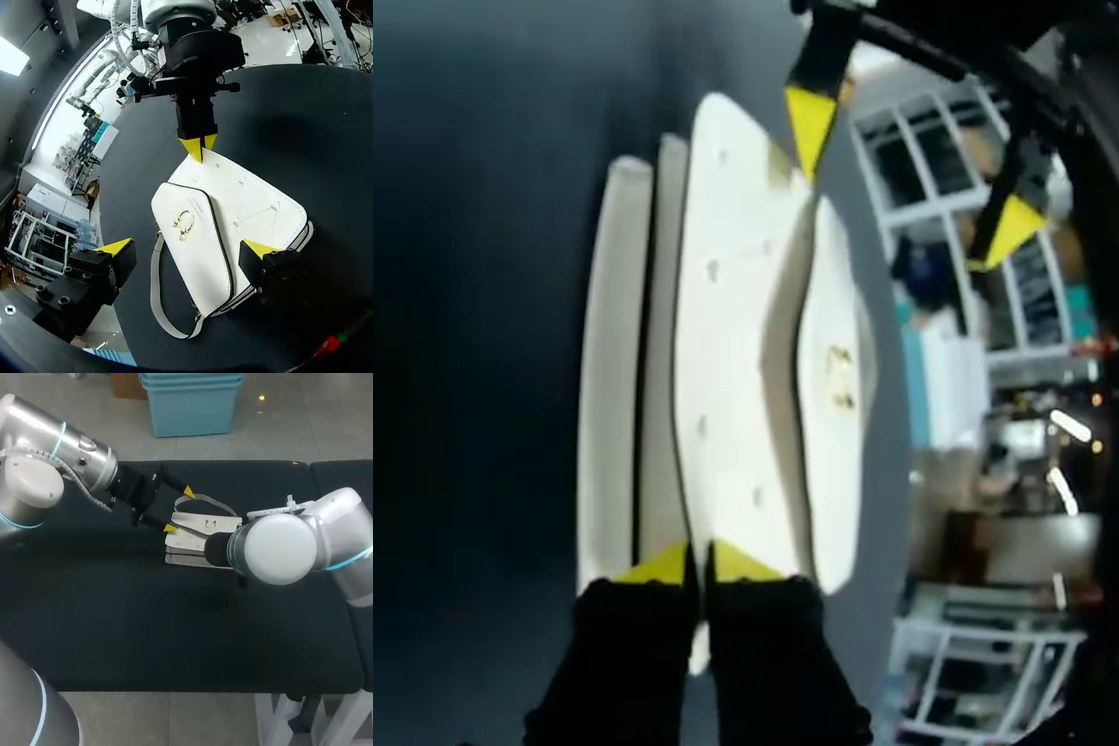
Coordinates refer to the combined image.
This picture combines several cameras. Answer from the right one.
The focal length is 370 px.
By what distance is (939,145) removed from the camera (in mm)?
2922

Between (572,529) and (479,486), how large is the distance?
0.128 ft

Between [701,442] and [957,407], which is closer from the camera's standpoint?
[701,442]

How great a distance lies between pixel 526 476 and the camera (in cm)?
10.8

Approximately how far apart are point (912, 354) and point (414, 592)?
1.776 m

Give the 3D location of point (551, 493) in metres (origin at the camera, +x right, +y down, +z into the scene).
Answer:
(-0.068, 0.042, 0.114)

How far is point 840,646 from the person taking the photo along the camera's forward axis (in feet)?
0.895

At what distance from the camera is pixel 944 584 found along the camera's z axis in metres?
2.706

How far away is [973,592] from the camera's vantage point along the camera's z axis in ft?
8.174

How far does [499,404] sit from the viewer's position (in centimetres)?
10.4

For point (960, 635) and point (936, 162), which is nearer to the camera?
point (960, 635)

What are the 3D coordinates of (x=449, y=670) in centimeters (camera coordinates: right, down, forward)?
(-9.8, 10.2, 6.5)

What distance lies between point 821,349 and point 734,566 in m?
0.095

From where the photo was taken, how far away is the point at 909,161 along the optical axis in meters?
3.218

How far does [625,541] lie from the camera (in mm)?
123

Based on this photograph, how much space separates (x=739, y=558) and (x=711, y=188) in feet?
0.367

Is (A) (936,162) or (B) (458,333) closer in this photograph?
(B) (458,333)
